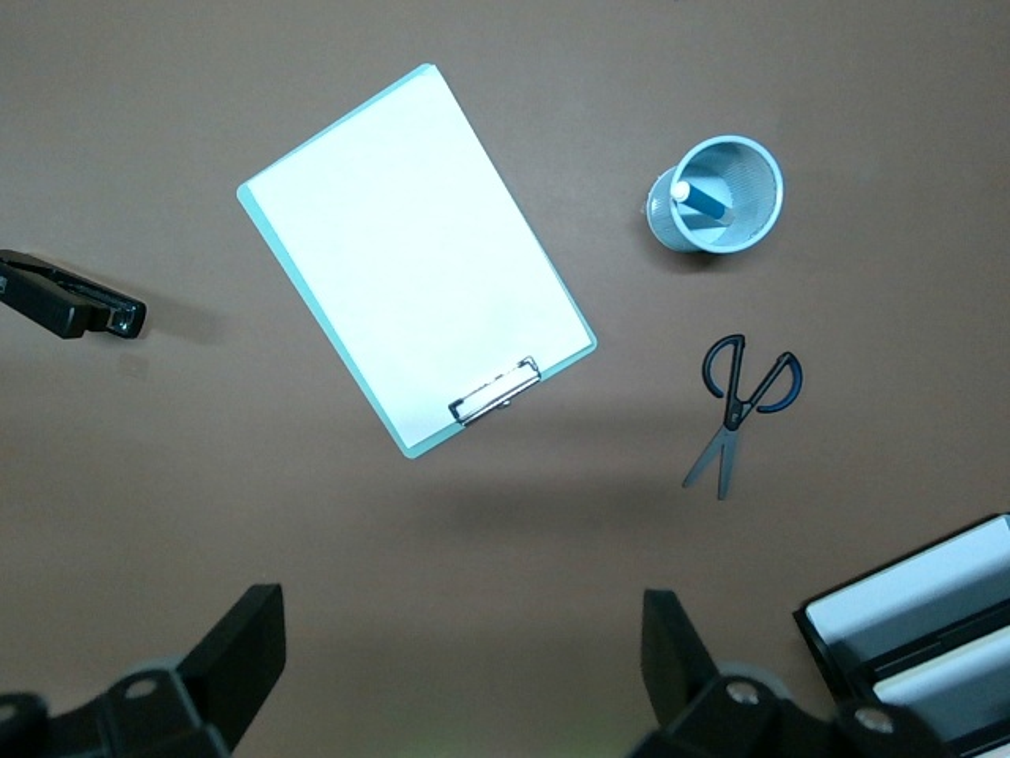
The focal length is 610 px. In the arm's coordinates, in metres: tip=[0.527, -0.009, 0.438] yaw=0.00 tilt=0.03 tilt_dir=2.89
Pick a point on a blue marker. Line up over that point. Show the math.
Blue marker: pixel (685, 193)
Where the gripper would land: (504, 394)
Offset right in the image ≈ 0.142 m
Offset up in the image ≈ 0.166 m
Image right, in the arm's axes = (cos(yaw), sin(yaw)) = (cos(0.00), sin(0.00)) = (1.000, 0.000)
Image up, in the arm's axes = (-sin(yaw), cos(yaw)) = (0.000, 1.000)
Move = offset right × image right + offset up × image up = 0.142 × (1.000, 0.000) + 0.166 × (0.000, 1.000) = (0.142, 0.166) m
Goal = tip + move = (0.527, -0.009) + (0.142, 0.166) = (0.669, 0.157) m
Distance to move = √(0.142² + 0.166²) = 0.218 m
Lined up before the move (within 0.02 m)? 0.218 ≥ 0.02, so no
